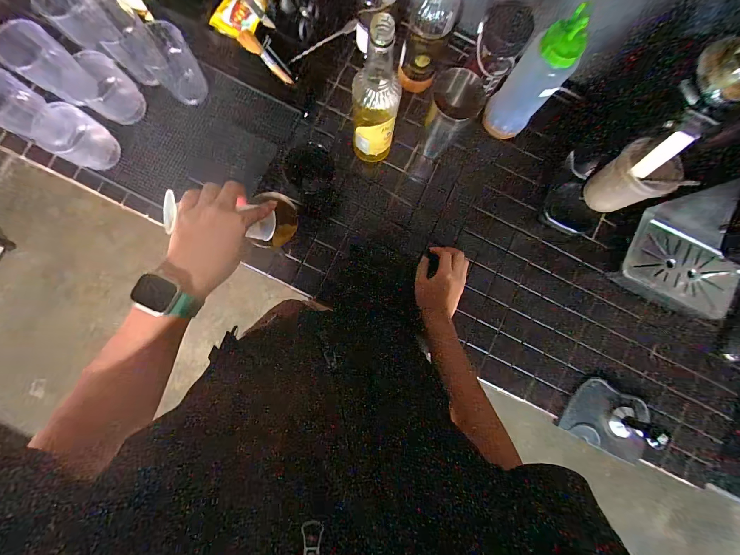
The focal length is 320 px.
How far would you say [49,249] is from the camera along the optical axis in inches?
59.67

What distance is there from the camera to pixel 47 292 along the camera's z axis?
5.068 feet

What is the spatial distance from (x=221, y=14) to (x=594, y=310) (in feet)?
2.94

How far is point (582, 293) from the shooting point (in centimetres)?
67.1

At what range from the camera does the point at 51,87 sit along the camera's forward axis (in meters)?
0.54

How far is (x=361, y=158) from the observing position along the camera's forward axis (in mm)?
635

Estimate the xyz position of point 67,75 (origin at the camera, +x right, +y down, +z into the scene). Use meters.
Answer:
(-0.521, -0.349, 0.547)

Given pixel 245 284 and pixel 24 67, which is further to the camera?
pixel 245 284

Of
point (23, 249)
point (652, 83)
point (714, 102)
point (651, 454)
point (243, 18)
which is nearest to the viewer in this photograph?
point (714, 102)

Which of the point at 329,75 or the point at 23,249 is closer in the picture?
the point at 329,75

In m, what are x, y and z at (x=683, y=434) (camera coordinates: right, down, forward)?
(0.662, 0.332, 0.671)

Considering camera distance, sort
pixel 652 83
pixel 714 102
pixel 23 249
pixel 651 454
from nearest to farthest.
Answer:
pixel 714 102, pixel 652 83, pixel 651 454, pixel 23 249

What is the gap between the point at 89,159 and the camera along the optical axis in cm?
55.4

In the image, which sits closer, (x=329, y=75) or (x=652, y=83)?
(x=652, y=83)

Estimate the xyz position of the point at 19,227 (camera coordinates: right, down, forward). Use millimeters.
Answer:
(-1591, -229, 1441)

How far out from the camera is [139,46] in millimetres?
557

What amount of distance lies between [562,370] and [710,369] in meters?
0.25

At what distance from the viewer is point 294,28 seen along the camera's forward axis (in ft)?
1.82

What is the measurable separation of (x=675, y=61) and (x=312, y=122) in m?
0.59

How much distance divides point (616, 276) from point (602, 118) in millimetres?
306

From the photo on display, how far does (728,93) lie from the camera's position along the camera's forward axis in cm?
41.9

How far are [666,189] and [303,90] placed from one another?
0.63 metres

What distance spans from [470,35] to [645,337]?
76.2 cm
